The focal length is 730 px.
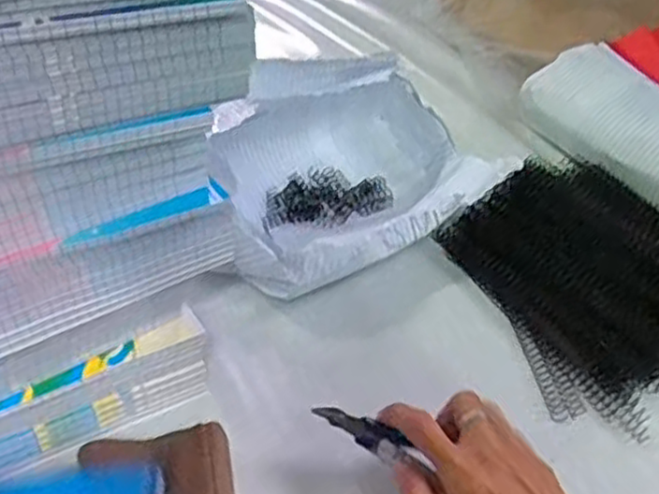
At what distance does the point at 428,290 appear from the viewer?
24.55 inches

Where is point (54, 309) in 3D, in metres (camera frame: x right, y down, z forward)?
(-0.148, 0.034, 0.391)

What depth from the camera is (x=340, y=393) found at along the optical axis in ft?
1.754

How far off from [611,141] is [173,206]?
0.494 metres

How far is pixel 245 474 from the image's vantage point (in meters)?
0.469

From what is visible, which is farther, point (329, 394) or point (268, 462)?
point (329, 394)

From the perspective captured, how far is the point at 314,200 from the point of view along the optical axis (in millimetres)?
691

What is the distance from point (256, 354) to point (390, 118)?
33.1cm

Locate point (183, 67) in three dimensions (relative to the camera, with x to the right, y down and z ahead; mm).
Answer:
(-69, -85, 345)

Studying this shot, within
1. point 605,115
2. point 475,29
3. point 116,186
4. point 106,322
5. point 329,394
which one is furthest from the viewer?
point 475,29

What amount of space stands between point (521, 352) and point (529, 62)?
47.1 centimetres

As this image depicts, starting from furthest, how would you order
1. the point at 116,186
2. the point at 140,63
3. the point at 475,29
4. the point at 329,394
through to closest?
the point at 475,29 → the point at 329,394 → the point at 116,186 → the point at 140,63

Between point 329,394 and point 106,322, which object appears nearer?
point 106,322

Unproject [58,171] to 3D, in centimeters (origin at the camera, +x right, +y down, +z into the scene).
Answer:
(-13.0, -3.6, 34.9)

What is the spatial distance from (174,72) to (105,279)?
126 millimetres

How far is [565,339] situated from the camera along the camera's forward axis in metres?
0.572

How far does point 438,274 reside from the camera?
64.1cm

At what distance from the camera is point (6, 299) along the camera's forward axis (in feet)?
1.210

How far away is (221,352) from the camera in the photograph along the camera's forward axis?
0.552 meters

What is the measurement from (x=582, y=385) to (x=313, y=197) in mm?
295

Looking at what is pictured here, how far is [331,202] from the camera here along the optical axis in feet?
2.280

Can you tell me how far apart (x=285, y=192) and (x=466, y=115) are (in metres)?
0.301

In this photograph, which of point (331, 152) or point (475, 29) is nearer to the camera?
point (331, 152)
